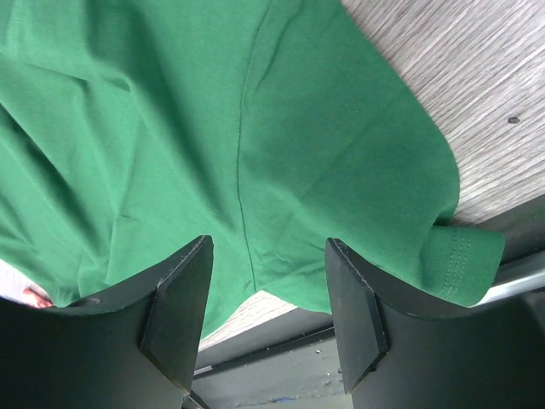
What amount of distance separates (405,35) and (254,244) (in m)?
0.163

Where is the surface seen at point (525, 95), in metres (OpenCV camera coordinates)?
(0.102, -0.044, 0.133)

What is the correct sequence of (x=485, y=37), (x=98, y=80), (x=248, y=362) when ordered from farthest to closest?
(x=248, y=362) > (x=98, y=80) > (x=485, y=37)

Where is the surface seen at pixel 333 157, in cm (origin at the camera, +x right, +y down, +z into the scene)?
(3.2, -2.5, 17.9)

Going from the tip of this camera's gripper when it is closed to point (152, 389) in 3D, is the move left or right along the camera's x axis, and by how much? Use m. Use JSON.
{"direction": "left", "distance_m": 0.026}

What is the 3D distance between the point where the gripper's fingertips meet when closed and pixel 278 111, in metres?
0.076

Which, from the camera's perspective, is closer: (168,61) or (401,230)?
(401,230)

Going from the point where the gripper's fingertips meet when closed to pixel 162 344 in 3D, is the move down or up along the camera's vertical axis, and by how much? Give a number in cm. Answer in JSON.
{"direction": "down", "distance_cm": 1.7}

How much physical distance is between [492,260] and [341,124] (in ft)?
0.333

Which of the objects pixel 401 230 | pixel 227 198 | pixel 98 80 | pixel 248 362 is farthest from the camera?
pixel 248 362

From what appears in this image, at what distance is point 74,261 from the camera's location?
440 millimetres

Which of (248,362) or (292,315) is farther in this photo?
(248,362)

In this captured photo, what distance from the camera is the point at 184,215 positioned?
0.275 meters

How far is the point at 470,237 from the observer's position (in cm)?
16.6

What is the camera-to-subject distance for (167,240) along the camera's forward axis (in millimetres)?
308

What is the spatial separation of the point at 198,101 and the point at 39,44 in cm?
8.6

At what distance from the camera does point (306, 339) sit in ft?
1.017

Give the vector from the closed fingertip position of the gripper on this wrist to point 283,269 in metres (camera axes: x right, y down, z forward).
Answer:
(0.010, 0.031, 0.099)

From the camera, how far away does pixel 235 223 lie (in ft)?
0.791

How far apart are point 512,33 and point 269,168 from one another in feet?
0.416

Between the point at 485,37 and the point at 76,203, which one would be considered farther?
the point at 76,203

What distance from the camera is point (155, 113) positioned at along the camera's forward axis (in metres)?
0.194

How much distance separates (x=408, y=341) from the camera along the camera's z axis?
5.8 centimetres

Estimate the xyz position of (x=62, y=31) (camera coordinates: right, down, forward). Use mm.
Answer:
(-108, -88, 169)

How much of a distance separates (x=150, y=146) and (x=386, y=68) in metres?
0.172

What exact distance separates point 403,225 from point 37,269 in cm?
56.3

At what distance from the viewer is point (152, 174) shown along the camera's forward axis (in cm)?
26.0
